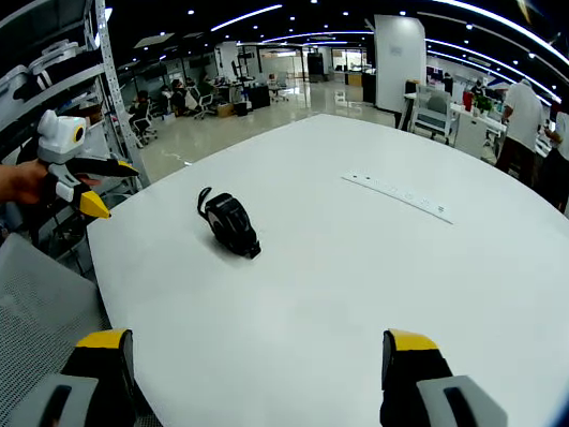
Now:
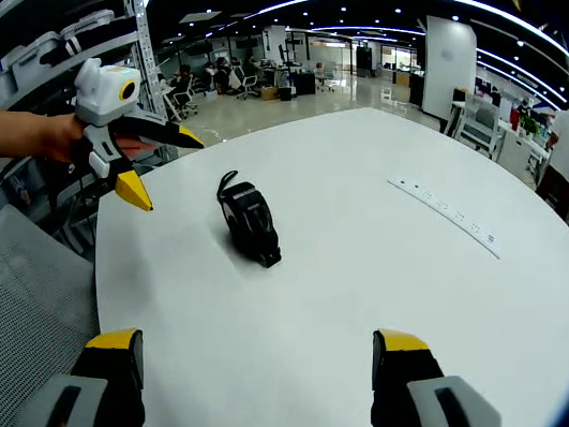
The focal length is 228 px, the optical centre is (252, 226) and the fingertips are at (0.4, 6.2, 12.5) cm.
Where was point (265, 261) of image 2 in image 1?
[248, 253]
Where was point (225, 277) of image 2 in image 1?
[217, 272]
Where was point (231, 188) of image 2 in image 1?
[213, 199]
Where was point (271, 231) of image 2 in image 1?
[250, 229]
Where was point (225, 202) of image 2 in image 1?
[210, 211]
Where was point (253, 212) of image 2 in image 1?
[234, 215]
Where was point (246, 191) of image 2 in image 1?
[226, 199]
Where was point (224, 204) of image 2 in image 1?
[209, 213]
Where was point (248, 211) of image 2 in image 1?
[230, 215]
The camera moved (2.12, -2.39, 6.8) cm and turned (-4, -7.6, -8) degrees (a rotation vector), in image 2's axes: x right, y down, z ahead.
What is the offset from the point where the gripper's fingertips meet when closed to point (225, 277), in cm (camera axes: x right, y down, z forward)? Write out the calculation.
Same point in image 1: (217, 272)
Lens distortion: small
Corrected for the turn = (217, 272) rotated by (4, 7.6, 8) degrees = (243, 252)
Shift in y = 252 - 277 = -25 px
Pixels from centre = 252 - 226 = 26 px
Depth = (focal length * move down - pixels from centre * move ahead) / shift = (228 * (-2.39) - 26 * 6.8) / (-25) = (-544.92 - 176.8) / (-25) = -721.72 / (-25) = 28.9 cm
Right of the camera ≈ -3.5 cm
Down from the camera ≈ 6.6 cm
From the fingertips = (right, down, depth) - fingertips = (-3.5, 6.6, 28.9) - (0.4, 6.2, 12.5) = (-3.9, 0.4, 16.4) cm
If I closed now, would that point be between the fingertips? no
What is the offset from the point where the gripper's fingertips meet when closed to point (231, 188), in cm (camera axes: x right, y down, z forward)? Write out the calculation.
Same point in image 1: (213, 199)
Lens distortion: small
Corrected for the turn = (213, 199) rotated by (4, 7.6, 8) degrees = (248, 180)
Shift in x = 248 - 231 = 17 px
Pixels from centre = 248 - 252 = -4 px
Depth = (focal length * move right - pixels from centre * move ahead) / shift = (228 * 2.12 - (-4) * 6.8) / 17 = (483.36 - (-27.2)) / 17 = 510.56 / 17 = 30.0 cm
Right of the camera = (x - centre x) * depth / focal length = (231 - 252) * 30.0 / 228 = -2.8 cm
Down from the camera = (y - centre y) * depth / focal length = (188 - 226) * 30.0 / 228 = -5.0 cm
From the fingertips = (right, down, depth) - fingertips = (-2.8, -5.0, 30.0) - (0.4, 6.2, 12.5) = (-3.2, -11.2, 17.5) cm
If I closed now, would that point be between the fingertips? no
